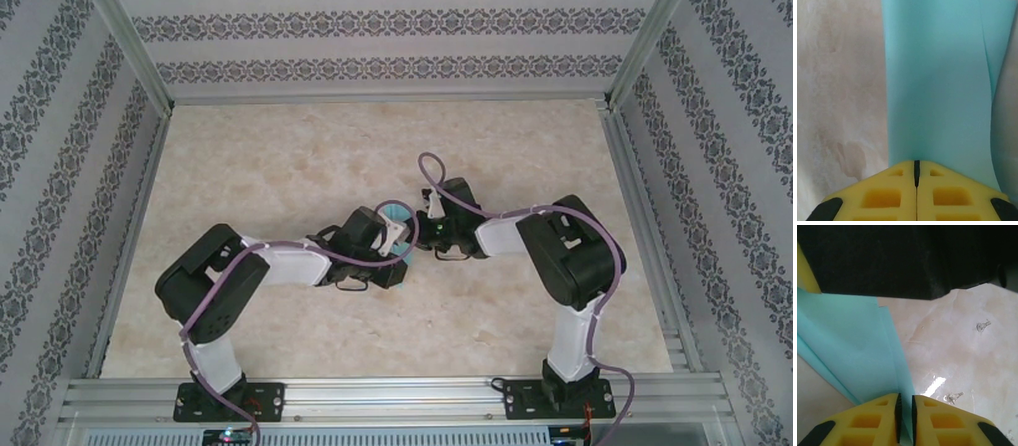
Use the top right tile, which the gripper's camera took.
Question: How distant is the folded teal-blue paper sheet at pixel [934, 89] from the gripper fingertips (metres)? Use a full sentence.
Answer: The distance separating the folded teal-blue paper sheet at pixel [934, 89] from the fingertips is 0.035 m.

